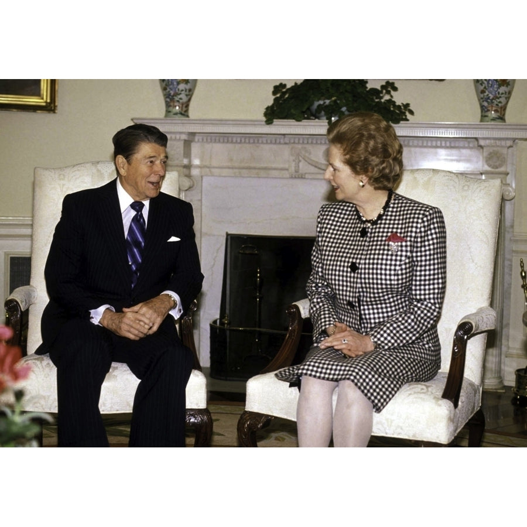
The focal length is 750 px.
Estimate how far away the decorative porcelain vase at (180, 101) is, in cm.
452.0
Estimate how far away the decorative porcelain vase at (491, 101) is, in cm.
432.8
